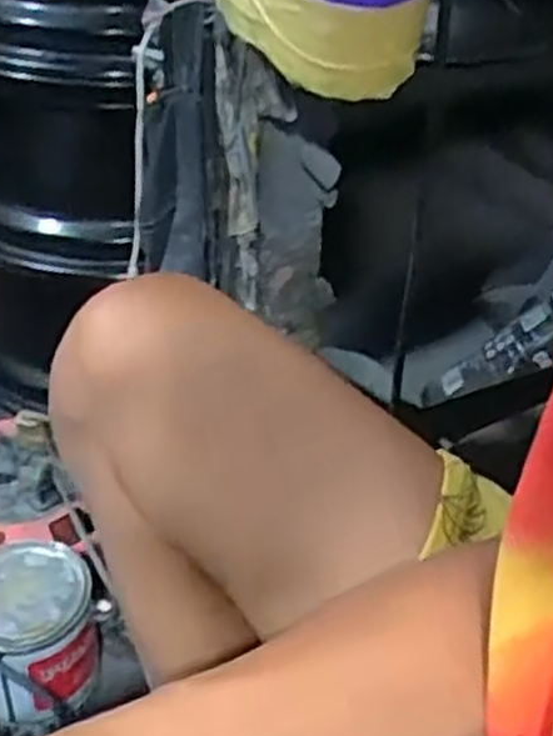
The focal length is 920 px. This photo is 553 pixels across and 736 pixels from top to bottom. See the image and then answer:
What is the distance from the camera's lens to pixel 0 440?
92.5 centimetres

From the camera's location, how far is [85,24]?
2.581 ft

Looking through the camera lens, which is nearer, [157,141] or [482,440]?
[157,141]

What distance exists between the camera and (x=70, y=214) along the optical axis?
3.140ft

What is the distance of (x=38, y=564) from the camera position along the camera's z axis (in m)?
0.762

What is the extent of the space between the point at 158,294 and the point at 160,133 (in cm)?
14.2

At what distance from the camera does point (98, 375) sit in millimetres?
466

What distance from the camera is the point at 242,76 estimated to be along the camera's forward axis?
0.514 m

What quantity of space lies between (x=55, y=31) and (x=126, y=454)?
478 mm

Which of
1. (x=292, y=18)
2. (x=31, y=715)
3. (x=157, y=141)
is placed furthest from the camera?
(x=31, y=715)

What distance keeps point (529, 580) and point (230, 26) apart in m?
0.325

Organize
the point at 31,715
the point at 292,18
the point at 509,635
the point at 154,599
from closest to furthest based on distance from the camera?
the point at 509,635 < the point at 292,18 < the point at 154,599 < the point at 31,715

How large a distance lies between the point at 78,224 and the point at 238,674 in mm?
628

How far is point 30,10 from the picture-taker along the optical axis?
79.1 centimetres

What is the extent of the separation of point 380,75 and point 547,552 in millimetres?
246

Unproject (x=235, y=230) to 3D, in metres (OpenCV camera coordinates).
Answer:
(-0.025, -0.086, 0.576)

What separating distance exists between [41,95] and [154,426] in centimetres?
47.0

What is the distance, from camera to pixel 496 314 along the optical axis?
108.0 cm

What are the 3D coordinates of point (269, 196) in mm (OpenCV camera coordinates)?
(-4, -105, 561)

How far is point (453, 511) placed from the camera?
466 millimetres

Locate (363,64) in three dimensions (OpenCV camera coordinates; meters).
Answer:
(0.043, -0.149, 0.446)

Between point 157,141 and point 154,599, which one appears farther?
point 157,141

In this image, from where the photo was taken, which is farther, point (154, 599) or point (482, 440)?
point (482, 440)
